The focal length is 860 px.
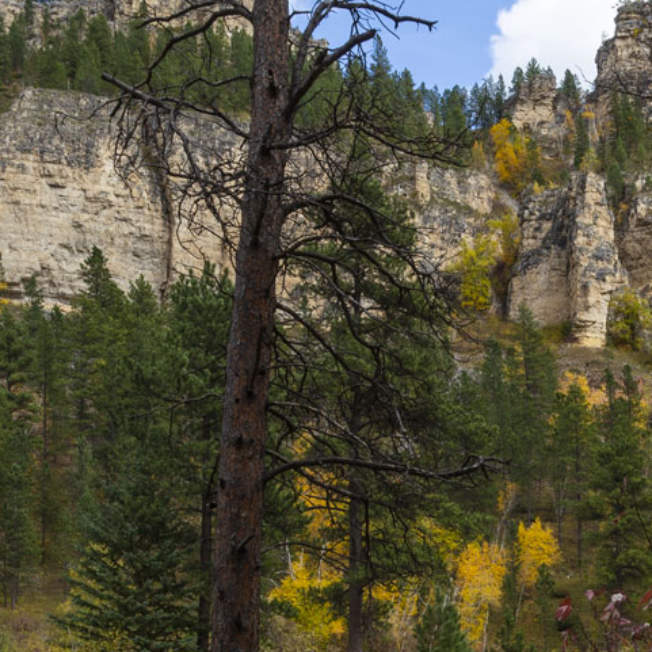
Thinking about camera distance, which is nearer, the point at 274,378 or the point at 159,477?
the point at 274,378

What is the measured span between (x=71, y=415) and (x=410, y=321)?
39.6 metres

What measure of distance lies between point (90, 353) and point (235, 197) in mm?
41442

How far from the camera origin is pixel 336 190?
6.39m

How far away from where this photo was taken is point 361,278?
664 centimetres

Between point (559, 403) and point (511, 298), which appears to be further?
point (511, 298)

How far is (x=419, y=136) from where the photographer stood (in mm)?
6236

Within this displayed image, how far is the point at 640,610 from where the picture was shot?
2863 mm

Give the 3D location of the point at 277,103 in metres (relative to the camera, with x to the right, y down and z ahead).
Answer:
(-0.35, -1.70, 6.40)

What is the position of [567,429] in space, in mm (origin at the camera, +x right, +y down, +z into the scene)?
(12146, 4962, 42498)

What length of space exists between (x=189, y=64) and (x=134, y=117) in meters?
1.23

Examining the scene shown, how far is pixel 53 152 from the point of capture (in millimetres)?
71547

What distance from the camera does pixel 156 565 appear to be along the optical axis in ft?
57.5

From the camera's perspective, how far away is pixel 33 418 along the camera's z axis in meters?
44.0

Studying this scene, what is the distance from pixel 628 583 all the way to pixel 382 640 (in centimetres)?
1378

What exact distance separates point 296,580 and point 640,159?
6114 cm

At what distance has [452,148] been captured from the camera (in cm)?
623

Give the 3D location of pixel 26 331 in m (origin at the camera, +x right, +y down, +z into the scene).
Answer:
(-14.95, -0.07, 46.13)

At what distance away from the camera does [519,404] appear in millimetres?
43990

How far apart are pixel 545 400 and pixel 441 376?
30.9 meters

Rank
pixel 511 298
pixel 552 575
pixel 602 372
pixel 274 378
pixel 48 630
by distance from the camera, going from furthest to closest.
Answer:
pixel 511 298 > pixel 602 372 > pixel 552 575 > pixel 48 630 > pixel 274 378

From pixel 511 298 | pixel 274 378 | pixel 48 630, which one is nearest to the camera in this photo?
pixel 274 378

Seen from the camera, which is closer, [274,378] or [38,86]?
[274,378]
